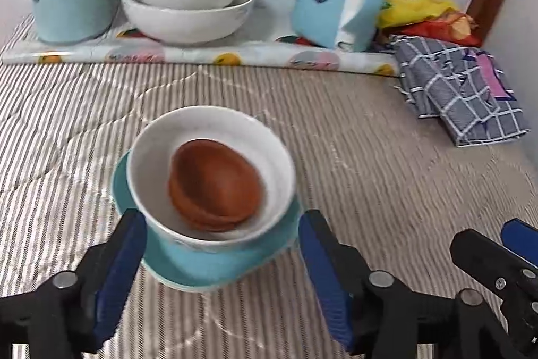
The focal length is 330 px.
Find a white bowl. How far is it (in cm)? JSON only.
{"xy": [149, 160], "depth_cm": 24.1}
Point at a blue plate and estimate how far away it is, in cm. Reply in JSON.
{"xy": [181, 268], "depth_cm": 23.7}
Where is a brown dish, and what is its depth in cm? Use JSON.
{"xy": [214, 189], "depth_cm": 25.5}
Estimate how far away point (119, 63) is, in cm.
42.1
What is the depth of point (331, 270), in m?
0.082
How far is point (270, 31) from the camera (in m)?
0.520
